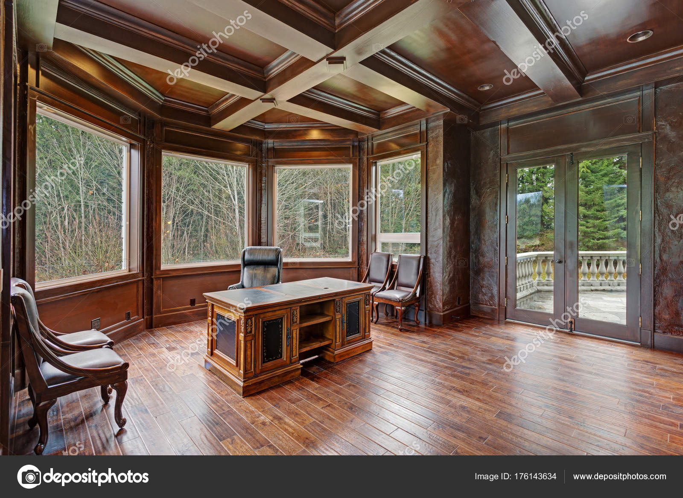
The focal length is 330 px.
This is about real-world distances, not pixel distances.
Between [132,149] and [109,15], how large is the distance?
6.33 ft

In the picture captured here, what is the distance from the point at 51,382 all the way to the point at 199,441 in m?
0.96

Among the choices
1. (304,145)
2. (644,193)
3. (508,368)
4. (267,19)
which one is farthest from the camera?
(304,145)

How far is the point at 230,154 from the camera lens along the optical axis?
18.1 feet

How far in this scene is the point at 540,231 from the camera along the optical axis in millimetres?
4773

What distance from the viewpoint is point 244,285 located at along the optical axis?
4465 mm

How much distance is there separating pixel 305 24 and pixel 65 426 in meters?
3.57

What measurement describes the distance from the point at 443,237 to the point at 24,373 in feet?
15.9

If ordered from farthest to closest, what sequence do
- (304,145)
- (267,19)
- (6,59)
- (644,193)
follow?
(304,145) > (644,193) > (267,19) > (6,59)

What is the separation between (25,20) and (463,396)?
15.1 feet

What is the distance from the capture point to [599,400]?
8.75 ft

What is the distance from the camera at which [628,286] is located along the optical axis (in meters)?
4.09

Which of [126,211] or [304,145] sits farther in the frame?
[304,145]

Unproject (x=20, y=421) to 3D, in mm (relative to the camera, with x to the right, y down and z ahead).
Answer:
(-2223, 1198, 2320)

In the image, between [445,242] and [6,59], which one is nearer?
[6,59]

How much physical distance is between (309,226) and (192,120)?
2458 millimetres

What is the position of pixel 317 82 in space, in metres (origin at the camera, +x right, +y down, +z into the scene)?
(-0.27, -1.87, 3.76)

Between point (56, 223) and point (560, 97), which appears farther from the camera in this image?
point (560, 97)

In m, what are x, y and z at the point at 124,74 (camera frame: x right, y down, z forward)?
(-2.48, -1.99, 3.83)

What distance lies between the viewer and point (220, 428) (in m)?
2.27

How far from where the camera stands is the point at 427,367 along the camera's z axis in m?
3.36

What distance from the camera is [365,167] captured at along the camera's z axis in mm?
5855

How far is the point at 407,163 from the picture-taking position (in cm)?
548
